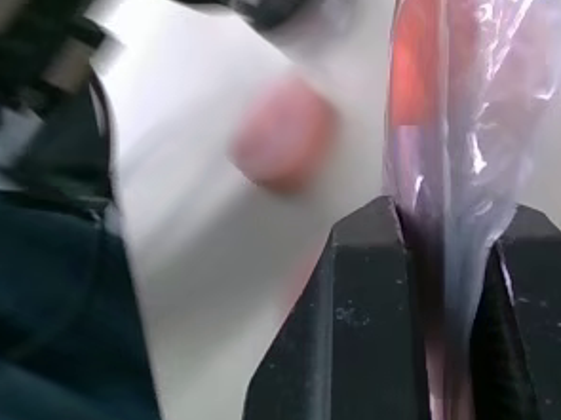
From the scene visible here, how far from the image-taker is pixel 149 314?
0.415 m

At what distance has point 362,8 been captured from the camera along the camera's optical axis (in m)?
0.405

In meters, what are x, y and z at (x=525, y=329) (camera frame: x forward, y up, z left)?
(0.063, -0.010, -0.021)

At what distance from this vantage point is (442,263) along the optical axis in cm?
7.3

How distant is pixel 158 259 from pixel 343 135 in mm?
136

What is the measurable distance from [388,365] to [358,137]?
0.302 m

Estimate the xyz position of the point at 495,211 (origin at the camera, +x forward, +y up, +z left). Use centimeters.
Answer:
(7.3, 0.0, -2.2)

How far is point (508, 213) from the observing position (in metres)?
0.074

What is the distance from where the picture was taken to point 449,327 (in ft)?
0.240

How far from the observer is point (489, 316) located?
0.223ft

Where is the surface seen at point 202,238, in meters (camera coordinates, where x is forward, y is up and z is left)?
(0.412, -0.015, 0.041)

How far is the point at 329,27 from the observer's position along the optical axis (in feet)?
1.316

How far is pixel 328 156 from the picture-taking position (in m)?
0.362

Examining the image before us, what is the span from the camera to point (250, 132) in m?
0.399
